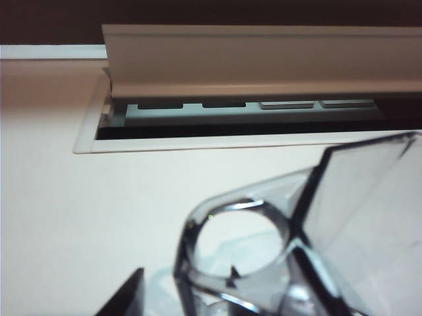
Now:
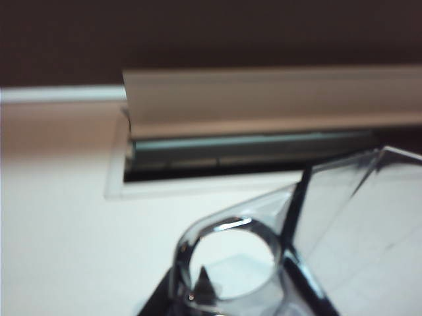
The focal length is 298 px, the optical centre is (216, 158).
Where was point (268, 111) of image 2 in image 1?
[263, 72]
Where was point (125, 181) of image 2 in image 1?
[98, 138]
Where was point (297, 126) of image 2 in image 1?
[295, 89]
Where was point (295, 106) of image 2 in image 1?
[293, 67]
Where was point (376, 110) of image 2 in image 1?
[384, 74]
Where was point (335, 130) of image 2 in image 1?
[338, 93]
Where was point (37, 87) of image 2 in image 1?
[13, 43]
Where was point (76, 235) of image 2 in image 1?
[36, 191]
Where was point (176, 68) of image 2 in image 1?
[162, 23]
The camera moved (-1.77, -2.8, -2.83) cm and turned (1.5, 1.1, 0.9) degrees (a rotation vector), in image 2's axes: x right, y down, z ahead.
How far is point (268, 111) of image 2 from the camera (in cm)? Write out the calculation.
Same point in image 1: (263, 72)
Lens distortion: small
Without the rotation = (263, 72) rotated by (-1.5, -1.1, -0.9) degrees = (256, 80)
Shift in y = 80 - 111 = -31 px
Pixels from centre = 80 - 158 = -78 px
Depth = (focal length · move down - pixels from centre · move ahead) / shift = (298 · (-2.8) - (-78) · (-2.83)) / (-31) = (-834.4 - 220.74) / (-31) = -1055.14 / (-31) = 34.0 cm
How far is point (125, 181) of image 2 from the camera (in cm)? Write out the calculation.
Same point in image 1: (98, 138)
Lens distortion: small
Without the rotation = (98, 138) rotated by (-1.5, -1.1, -0.9) degrees = (91, 148)
Shift in x = 91 - 125 = -34 px
Pixels from centre = 91 - 216 = -125 px
Depth = (focal length · move right - pixels from centre · move ahead) / shift = (298 · (-1.77) - (-125) · (-2.83)) / (-34) = (-527.46 - 353.75) / (-34) = -881.21 / (-34) = 25.9 cm
